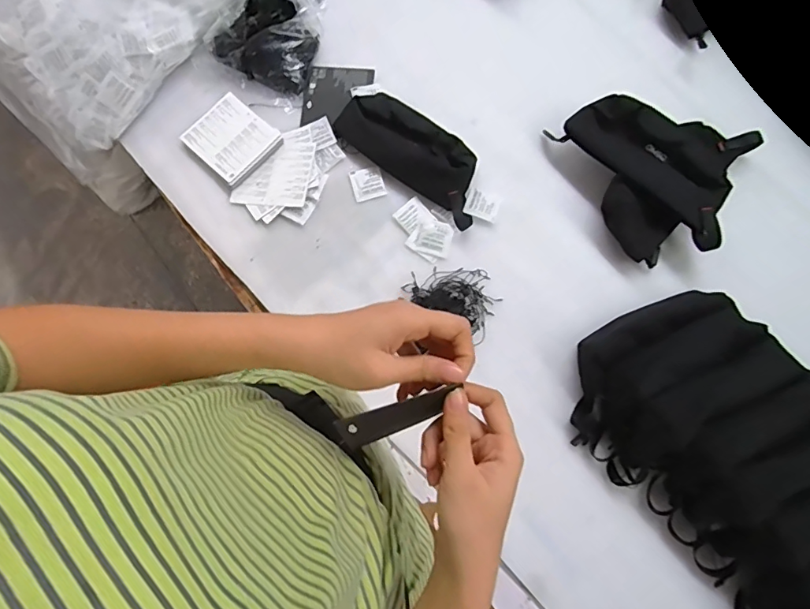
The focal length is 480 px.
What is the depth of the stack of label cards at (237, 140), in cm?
61.4
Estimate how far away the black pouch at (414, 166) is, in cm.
59.0
